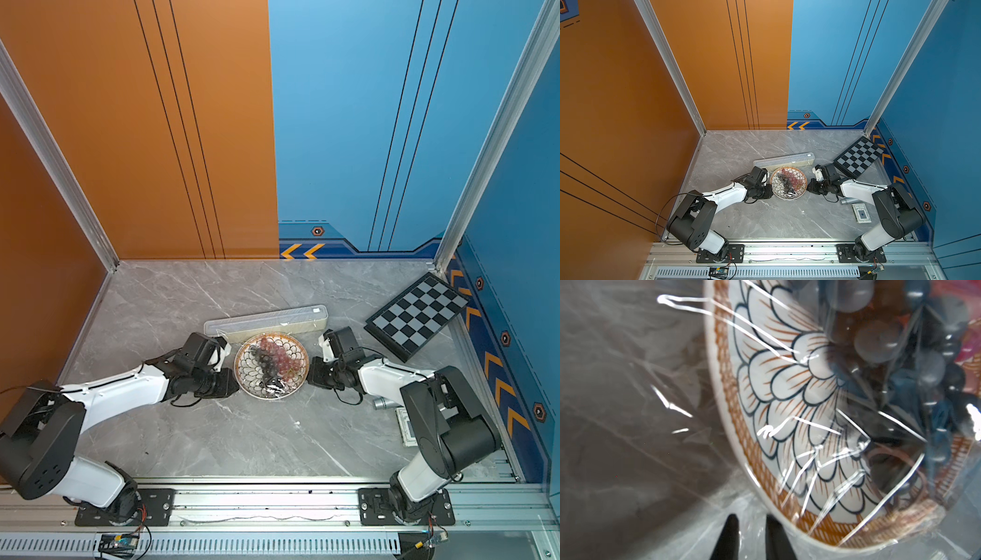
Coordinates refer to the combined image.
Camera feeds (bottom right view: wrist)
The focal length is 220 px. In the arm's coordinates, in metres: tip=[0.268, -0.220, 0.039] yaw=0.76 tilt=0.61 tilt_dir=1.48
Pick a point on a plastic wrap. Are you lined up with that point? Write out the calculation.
Plastic wrap: pixel (677, 410)
Going straight down, the gripper lands at: (733, 499)
Offset right in the image ≈ -0.027 m
Offset up in the image ≈ 0.046 m
Image right, in the arm's axes = (cos(yaw), sin(yaw)) = (cos(0.76), sin(0.76)) = (0.725, 0.689)
Image up, in the arm's axes = (-sin(yaw), cos(yaw)) = (-0.689, 0.725)
Move = offset right * image right + offset up * image up = -0.027 * (0.725, 0.689) + 0.046 * (-0.689, 0.725) = (-0.051, 0.015) m
New position = tip + move = (0.268, -0.220) + (-0.051, 0.015) = (0.217, -0.205) m
Distance to move = sqrt((-0.051)^2 + 0.015^2) = 0.053 m
Lined up (within 0.02 m)? 0.053 >= 0.02, so no
